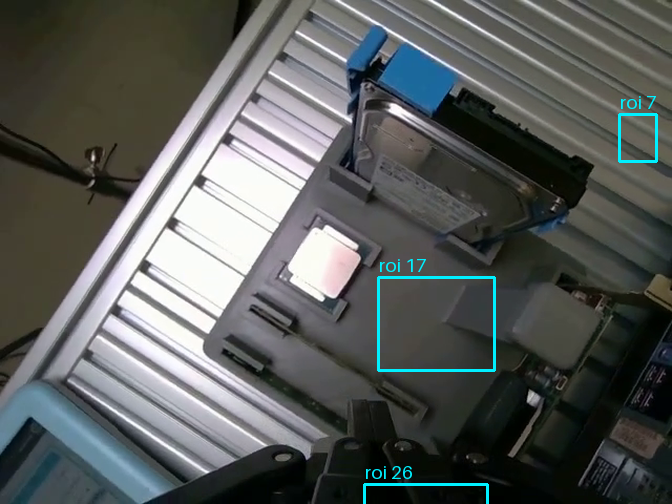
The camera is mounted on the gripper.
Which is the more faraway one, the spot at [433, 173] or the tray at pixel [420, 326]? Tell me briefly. The tray at pixel [420, 326] is farther.
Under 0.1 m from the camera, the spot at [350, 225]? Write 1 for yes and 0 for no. 0
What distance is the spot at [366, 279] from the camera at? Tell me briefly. It's 0.310 m away.
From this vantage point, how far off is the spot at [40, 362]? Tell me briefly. Approximately 0.315 m.
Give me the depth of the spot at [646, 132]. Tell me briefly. 0.323 m or so.
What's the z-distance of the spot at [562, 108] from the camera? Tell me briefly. About 0.327 m from the camera.
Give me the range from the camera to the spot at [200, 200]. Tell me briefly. Its depth is about 0.323 m.
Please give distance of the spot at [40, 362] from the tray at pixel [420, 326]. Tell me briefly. The distance is about 0.292 m.
